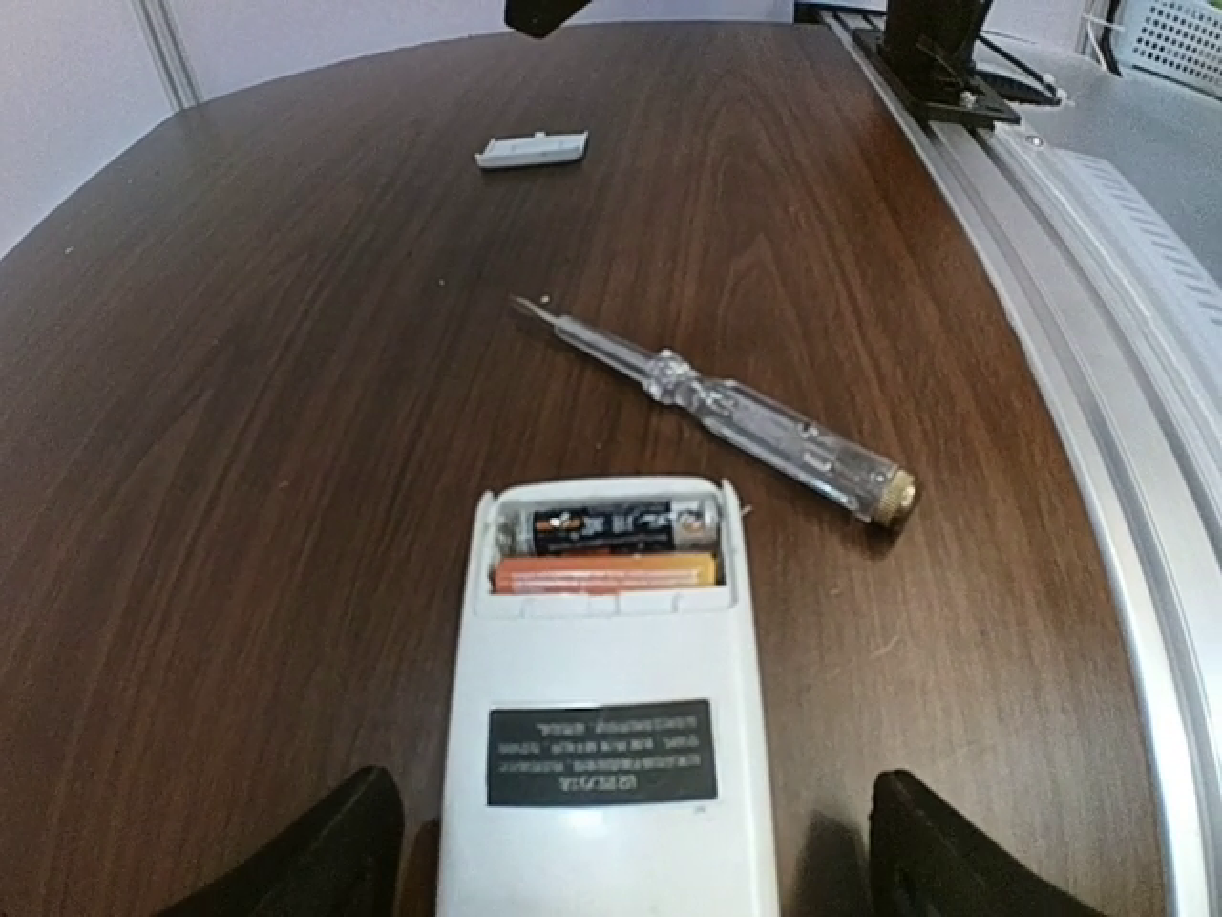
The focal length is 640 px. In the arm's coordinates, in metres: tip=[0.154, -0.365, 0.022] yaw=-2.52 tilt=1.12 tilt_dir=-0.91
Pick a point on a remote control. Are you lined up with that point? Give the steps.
Remote control: at (608, 746)
Going straight down, the gripper lands at: (634, 810)
Gap right in the image: about -0.004 m
Gap up in the image: about 0.010 m
Image right, in the arm's axes = (cos(yaw), sin(yaw)) = (cos(-2.52), sin(-2.52)) = (-0.813, -0.582)
Image up, in the arm's axes = (-sin(yaw), cos(yaw)) = (0.582, -0.813)
Move = gap right * image right + gap up * image up = -0.004 * (-0.813, -0.582) + 0.010 * (0.582, -0.813) = (0.009, -0.006) m
Target = tip + move = (0.154, -0.365) + (0.009, -0.006) = (0.163, -0.371) m
Length of the move = sqrt(0.009^2 + (-0.006)^2) = 0.011 m
Lined up (within 0.02 m)? 0.011 < 0.02, so yes
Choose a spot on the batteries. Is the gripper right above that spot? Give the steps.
Batteries: at (611, 545)
Going straight down, the gripper lands at: (634, 810)
Gap right in the image: about -0.004 m
Gap up in the image: about 0.052 m
Image right, in the arm's axes = (cos(yaw), sin(yaw)) = (cos(-2.52), sin(-2.52)) = (-0.813, -0.582)
Image up, in the arm's axes = (-sin(yaw), cos(yaw)) = (0.582, -0.813)
Move = gap right * image right + gap up * image up = -0.004 * (-0.813, -0.582) + 0.052 * (0.582, -0.813) = (0.034, -0.040) m
Target = tip + move = (0.154, -0.365) + (0.034, -0.040) = (0.188, -0.405) m
Length of the move = sqrt(0.034^2 + (-0.040)^2) = 0.052 m
Lined up (within 0.02 m)? 0.052 >= 0.02, so no
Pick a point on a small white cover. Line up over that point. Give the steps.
Small white cover: at (531, 148)
Going straight down, the gripper lands at: (634, 810)
Gap right in the image: about -0.050 m
Gap up in the image: about 0.279 m
Image right, in the arm's axes = (cos(yaw), sin(yaw)) = (cos(-2.52), sin(-2.52)) = (-0.813, -0.582)
Image up, in the arm's axes = (-sin(yaw), cos(yaw)) = (0.582, -0.813)
Move = gap right * image right + gap up * image up = -0.050 * (-0.813, -0.582) + 0.279 * (0.582, -0.813) = (0.203, -0.198) m
Target = tip + move = (0.154, -0.365) + (0.203, -0.198) = (0.357, -0.563) m
Length of the move = sqrt(0.203^2 + (-0.198)^2) = 0.284 m
Lined up before the move (within 0.02 m)? 0.284 >= 0.02, so no
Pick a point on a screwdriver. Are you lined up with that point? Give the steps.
Screwdriver: at (726, 405)
Going straight down, the gripper lands at: (634, 810)
Gap right in the image: about 0.022 m
Gap up in the image: about 0.095 m
Image right, in the arm's axes = (cos(yaw), sin(yaw)) = (cos(-2.52), sin(-2.52)) = (-0.813, -0.582)
Image up, in the arm's axes = (-sin(yaw), cos(yaw)) = (0.582, -0.813)
Move = gap right * image right + gap up * image up = 0.022 * (-0.813, -0.582) + 0.095 * (0.582, -0.813) = (0.037, -0.090) m
Target = tip + move = (0.154, -0.365) + (0.037, -0.090) = (0.191, -0.455) m
Length of the move = sqrt(0.037^2 + (-0.090)^2) = 0.097 m
Lined up (within 0.02 m)? 0.097 >= 0.02, so no
